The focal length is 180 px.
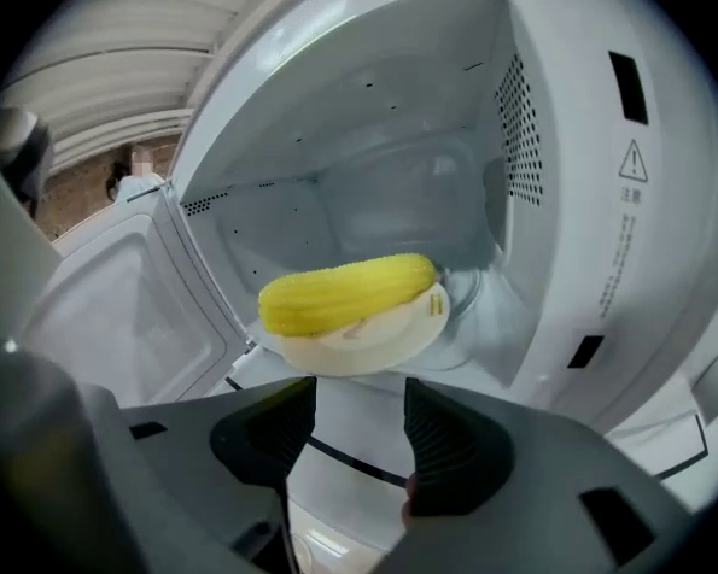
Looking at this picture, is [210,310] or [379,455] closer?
[379,455]

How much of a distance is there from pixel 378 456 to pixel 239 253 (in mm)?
265

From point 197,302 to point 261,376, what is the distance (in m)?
0.116

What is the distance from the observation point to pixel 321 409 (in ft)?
0.455

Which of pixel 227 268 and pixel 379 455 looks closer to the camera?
pixel 379 455

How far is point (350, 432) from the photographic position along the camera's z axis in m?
0.117

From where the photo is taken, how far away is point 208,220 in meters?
0.176

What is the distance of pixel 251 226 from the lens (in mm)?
233

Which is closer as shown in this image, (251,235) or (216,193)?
(216,193)

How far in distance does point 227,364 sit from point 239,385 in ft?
0.130

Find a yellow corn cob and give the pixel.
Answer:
[348,293]

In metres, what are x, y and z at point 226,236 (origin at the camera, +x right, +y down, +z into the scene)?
(-0.169, -0.065, 0.200)

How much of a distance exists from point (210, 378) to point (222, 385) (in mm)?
18

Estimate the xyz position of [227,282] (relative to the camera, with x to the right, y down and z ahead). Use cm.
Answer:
(-16.6, -0.6, 20.2)

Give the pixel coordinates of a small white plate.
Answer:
(368, 338)

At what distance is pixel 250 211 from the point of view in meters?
0.230

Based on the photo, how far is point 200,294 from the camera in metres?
0.175

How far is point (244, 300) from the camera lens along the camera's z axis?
22.3 centimetres

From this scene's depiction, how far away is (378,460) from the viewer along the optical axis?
0.096m
